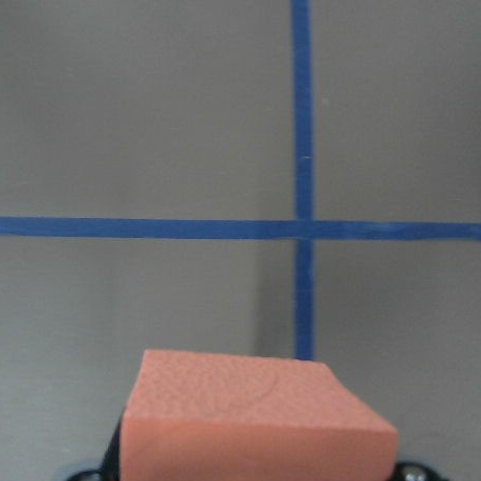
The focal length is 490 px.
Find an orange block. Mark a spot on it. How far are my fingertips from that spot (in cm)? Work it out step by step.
Where the fingertips would meet: pixel (234, 428), depth: about 16.0 cm
Orange block: pixel (222, 429), depth: about 10.5 cm
Forward = object depth - fingertip depth = 10.5 - 16.0 = -5.5 cm
Right of the fingertips: about -0.7 cm
Down from the fingertips: about -2.0 cm
Total distance = sqrt(forward^2 + right^2 + down^2) = sqrt((-5.5)^2 + (-0.7)^2 + (-2.0)^2) = 5.9 cm
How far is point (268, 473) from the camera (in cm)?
10.4
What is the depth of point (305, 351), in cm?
24.9
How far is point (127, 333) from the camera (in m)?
0.251
